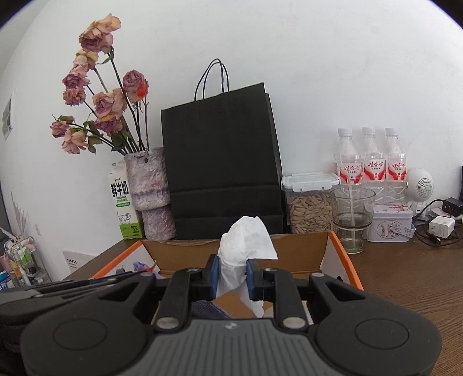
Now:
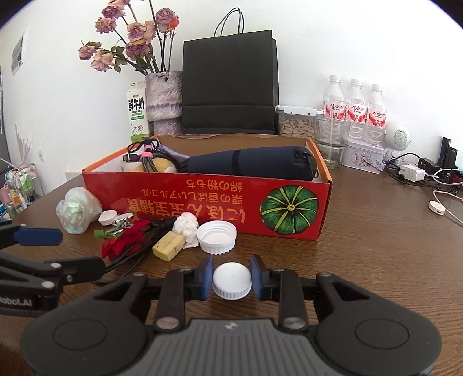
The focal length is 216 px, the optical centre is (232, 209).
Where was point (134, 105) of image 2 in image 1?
[118, 190]
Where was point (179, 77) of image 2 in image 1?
[162, 156]
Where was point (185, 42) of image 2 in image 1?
[162, 112]
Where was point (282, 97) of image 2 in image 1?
[285, 164]
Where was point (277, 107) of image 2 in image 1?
[283, 184]
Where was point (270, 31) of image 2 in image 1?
[261, 84]
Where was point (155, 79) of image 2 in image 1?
[134, 161]
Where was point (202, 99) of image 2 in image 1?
[192, 183]
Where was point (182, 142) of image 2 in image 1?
[172, 249]
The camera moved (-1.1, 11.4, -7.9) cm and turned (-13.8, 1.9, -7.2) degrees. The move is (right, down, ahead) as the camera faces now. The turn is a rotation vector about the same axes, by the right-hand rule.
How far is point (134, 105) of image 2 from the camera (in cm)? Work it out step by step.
In image 1: (118, 190)
Lens distortion: too large to triangulate
Depth by eye ≈ 59.6 cm
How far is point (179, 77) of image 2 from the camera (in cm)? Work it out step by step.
In image 1: (162, 156)
Lens distortion: too large to triangulate
Depth by eye ≈ 53.0 cm
